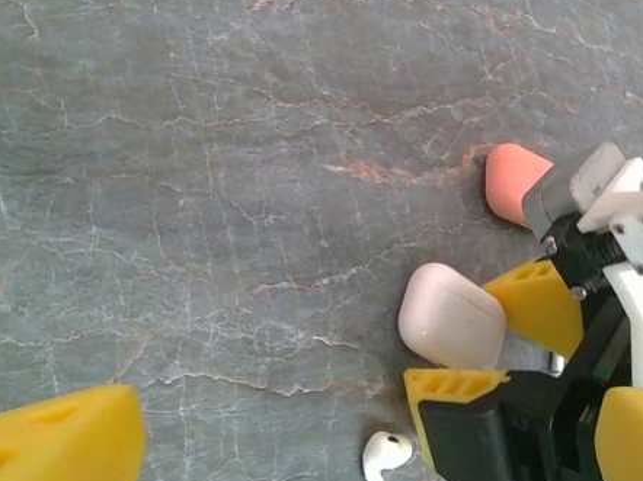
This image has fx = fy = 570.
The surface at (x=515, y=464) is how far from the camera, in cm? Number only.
20.7
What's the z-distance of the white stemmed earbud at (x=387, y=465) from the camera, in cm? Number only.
24.4
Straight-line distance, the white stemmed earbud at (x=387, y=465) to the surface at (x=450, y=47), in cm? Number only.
23.4
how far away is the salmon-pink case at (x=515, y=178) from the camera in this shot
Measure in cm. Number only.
31.1
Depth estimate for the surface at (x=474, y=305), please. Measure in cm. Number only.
27.2
